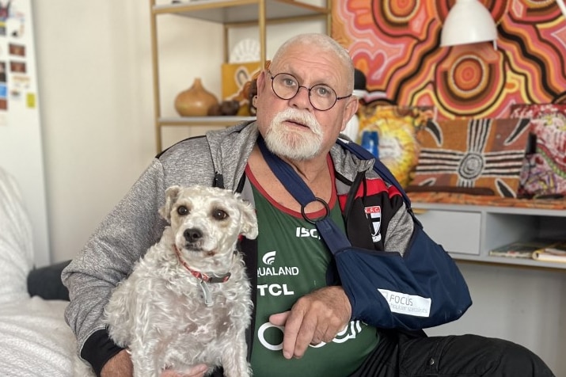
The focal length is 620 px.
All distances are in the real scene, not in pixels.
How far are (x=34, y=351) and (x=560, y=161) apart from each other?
1.86 m

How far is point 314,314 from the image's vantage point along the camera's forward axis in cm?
130

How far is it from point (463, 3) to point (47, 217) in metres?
2.34

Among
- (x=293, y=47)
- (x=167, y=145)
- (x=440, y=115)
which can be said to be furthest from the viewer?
(x=167, y=145)

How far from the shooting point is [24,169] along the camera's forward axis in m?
3.05

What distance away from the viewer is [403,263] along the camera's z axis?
1.45 metres

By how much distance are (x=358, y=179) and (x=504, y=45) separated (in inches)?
45.0

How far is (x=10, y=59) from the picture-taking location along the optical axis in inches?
115

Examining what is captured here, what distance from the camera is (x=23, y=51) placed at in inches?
117

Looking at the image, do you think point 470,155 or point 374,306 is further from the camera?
point 470,155

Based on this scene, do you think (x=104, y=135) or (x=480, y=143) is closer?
(x=480, y=143)

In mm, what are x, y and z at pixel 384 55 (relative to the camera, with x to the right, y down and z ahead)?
(426, -557, 2604)

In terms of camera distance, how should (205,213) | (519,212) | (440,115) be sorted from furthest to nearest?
1. (440,115)
2. (519,212)
3. (205,213)

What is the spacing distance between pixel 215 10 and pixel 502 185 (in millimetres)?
1403

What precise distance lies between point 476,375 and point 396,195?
49cm

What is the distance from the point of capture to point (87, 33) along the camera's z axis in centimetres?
318

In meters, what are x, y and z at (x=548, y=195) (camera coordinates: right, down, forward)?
(0.96, 0.02, 2.25)

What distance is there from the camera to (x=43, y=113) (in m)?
3.33

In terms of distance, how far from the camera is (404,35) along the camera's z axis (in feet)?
8.38

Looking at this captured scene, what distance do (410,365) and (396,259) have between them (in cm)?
25

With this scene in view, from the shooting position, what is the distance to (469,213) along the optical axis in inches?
82.2

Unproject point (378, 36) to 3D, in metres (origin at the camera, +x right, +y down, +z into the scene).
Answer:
(0.40, -0.64, 2.61)

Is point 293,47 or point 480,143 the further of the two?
point 480,143
